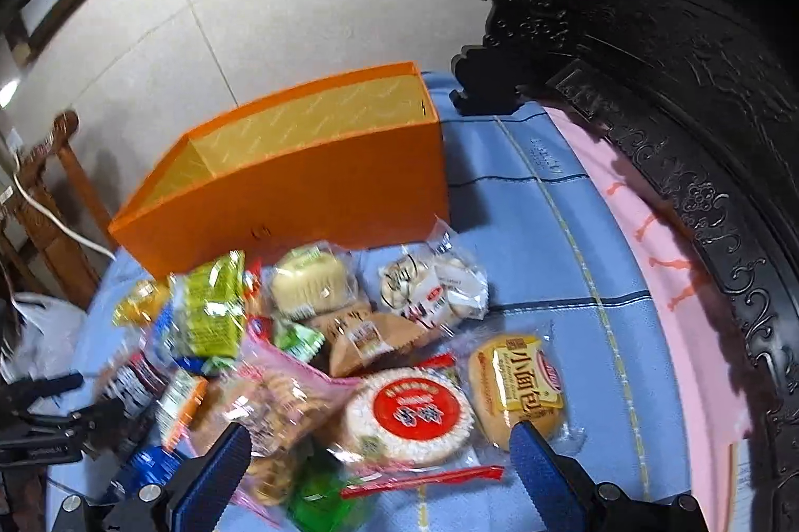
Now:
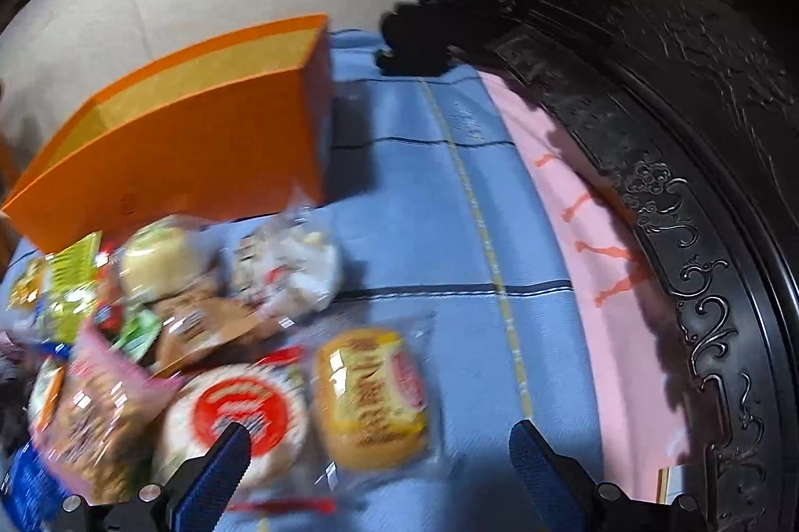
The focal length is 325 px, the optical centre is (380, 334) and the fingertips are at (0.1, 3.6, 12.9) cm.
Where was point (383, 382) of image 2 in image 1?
[533, 371]
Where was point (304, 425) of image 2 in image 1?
[470, 412]
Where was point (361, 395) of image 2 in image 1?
[518, 382]
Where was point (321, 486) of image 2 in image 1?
[485, 462]
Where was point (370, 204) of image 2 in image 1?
[487, 235]
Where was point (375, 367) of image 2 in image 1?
[526, 360]
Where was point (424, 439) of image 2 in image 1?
[562, 416]
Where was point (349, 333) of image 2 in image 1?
[497, 338]
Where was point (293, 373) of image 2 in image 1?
[449, 375]
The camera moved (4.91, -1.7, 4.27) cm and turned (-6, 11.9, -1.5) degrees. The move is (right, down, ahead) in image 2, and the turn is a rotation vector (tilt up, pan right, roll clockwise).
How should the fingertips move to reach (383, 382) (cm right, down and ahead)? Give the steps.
Same point in image 1: (533, 371)
Lens distortion: too large to triangulate
Depth by eye ≈ 14.4 cm
Right of the camera = (x - centre x) × depth / focal length = (383 - 380) × 14.4 / 325 = 0.1 cm
Down from the camera = (y - centre y) × depth / focal length = (382 - 334) × 14.4 / 325 = 2.1 cm
From the fingertips = (right, down, depth) - fingertips = (0.1, 2.1, 14.4) - (0.1, 3.6, 12.9) = (0.0, -1.5, 1.5) cm
If I closed now, would that point be between the fingertips? no
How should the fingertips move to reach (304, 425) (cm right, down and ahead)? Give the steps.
Same point in image 1: (470, 412)
Lens distortion: too large to triangulate
Depth by eye ≈ 14.5 cm
Right of the camera ≈ -3.6 cm
Down from the camera ≈ 4.3 cm
From the fingertips = (right, down, depth) - fingertips = (-3.6, 4.3, 14.5) - (0.1, 3.6, 12.9) = (-3.7, 0.7, 1.6) cm
If I closed now, would that point be between the fingertips? maybe
